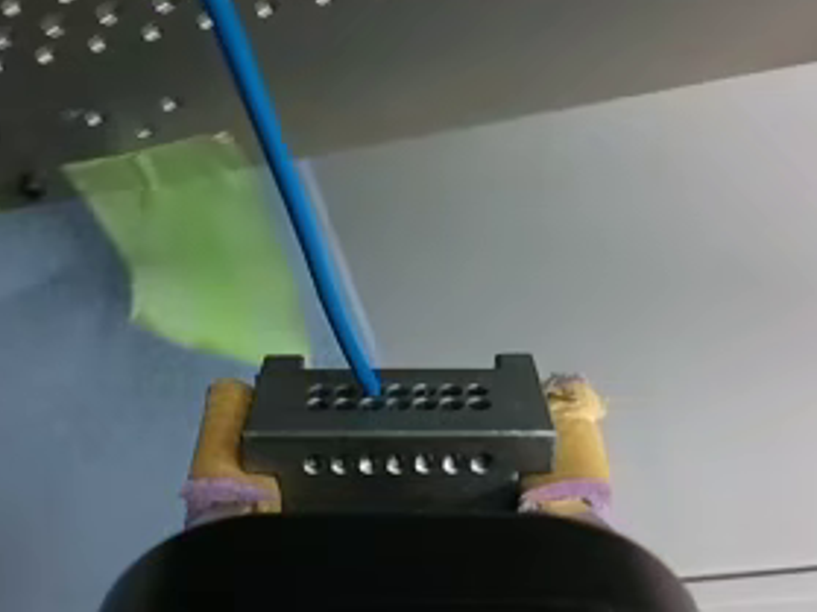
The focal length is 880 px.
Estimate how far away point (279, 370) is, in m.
0.128
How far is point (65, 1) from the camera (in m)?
0.287
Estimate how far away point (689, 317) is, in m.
0.447
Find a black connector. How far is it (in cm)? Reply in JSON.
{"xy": [396, 417], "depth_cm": 11.7}
